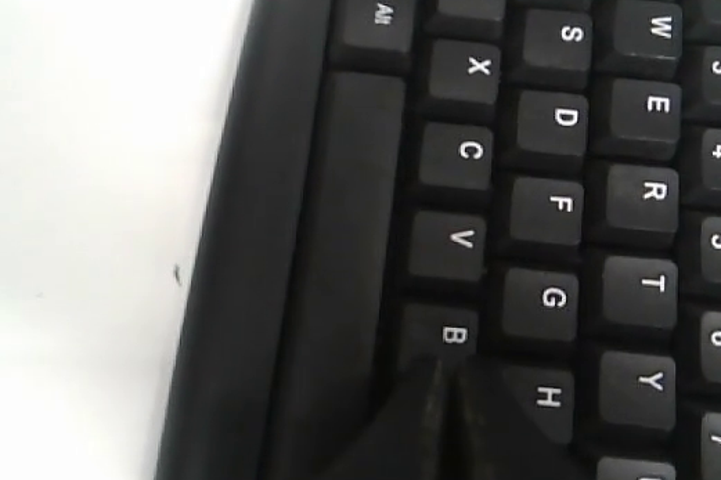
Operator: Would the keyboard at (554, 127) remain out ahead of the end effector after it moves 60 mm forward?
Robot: No.
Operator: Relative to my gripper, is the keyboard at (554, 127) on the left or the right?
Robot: Pretty sure it's right.
